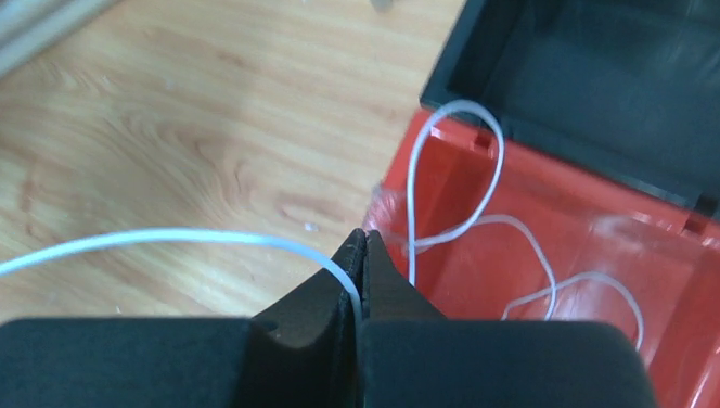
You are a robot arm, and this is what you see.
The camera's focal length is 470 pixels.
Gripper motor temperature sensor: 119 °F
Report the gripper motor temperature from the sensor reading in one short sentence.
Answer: The gripper motor temperature is 119 °F.
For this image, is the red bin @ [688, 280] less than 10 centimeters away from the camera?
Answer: No.
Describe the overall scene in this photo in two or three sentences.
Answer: A wrist or gripper camera looks down at a light wood-grain surface with a red bin and a black bin side by side on the right. A thin white cable or cord runs in from the left to the dark gripper jaws at the bottom, and more white cord loops over the red bin. The view is slightly blurry.
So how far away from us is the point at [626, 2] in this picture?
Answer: 24.9 centimeters.
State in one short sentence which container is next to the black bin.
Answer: The red bin is next to the black bin.
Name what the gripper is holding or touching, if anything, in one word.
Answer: Cord
